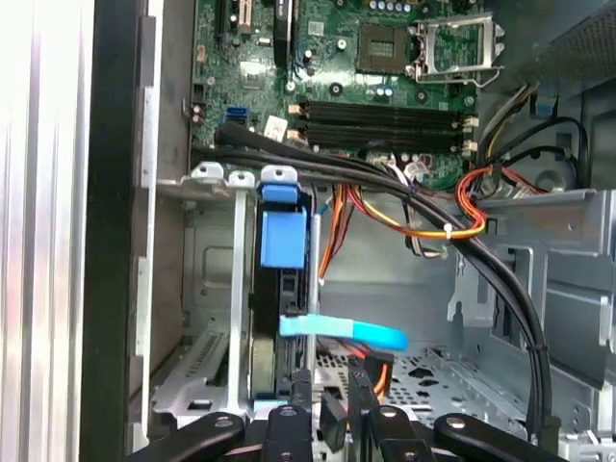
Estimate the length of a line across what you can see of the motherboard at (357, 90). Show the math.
Real span ≈ 24.4 cm
Edges: (192, 83), (475, 95)
Apparent span = √((475 - 192)² + (95 - 83)²) = 283 px
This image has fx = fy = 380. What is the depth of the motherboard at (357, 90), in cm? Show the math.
Distance from the camera = focal length × real span / apparent span = 380 × 24.4 / 283 = 32.8 cm
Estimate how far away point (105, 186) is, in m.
0.162
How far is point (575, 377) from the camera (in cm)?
21.2
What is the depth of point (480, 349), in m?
0.312
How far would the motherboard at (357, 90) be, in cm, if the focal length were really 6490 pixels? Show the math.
Distance from the camera = focal length × real span / apparent span = 6490 × 24.4 / 283 = 559.6 cm
